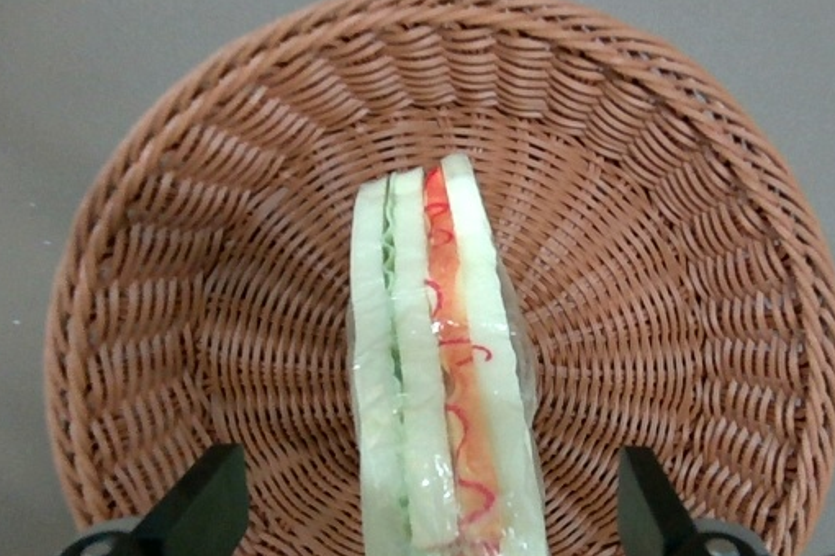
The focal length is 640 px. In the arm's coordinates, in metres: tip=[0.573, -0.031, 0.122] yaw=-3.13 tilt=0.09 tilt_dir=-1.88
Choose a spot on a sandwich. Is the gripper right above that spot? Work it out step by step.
Sandwich: pixel (441, 394)
Where the gripper would land: (438, 442)
Offset right in the image ≈ 0.000 m
Offset up in the image ≈ 0.010 m
Image right, in the arm's axes = (cos(yaw), sin(yaw)) = (cos(-3.13), sin(-3.13)) = (-1.000, -0.012)
Image up, in the arm's axes = (-sin(yaw), cos(yaw)) = (0.012, -1.000)
Move = offset right * image right + offset up * image up = 0.000 * (-1.000, -0.012) + 0.010 * (0.012, -1.000) = (0.000, -0.010) m
New position = tip + move = (0.573, -0.031) + (0.000, -0.010) = (0.573, -0.041) m
Length of the move = sqrt(0.000^2 + (-0.010)^2) = 0.010 m
Lined up (within 0.02 m)? 0.010 < 0.02, so yes
